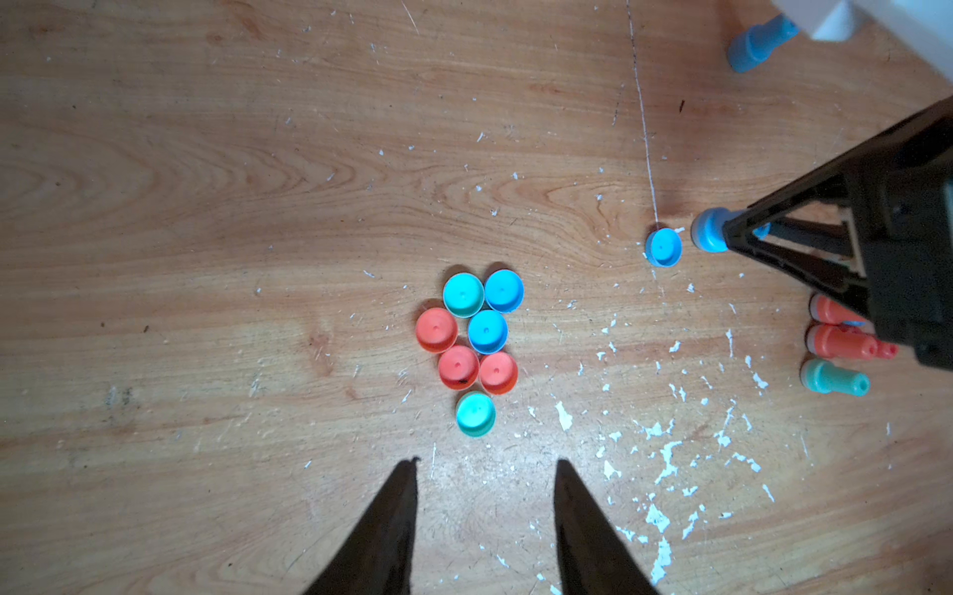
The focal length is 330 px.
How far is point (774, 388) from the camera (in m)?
0.279
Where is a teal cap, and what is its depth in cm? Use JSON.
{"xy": [464, 288], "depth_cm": 21.5}
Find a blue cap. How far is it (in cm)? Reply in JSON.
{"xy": [504, 283], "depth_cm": 22.1}
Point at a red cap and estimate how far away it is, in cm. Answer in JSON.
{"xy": [458, 366], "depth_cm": 21.5}
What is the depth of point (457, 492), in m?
0.219
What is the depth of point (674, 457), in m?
0.257
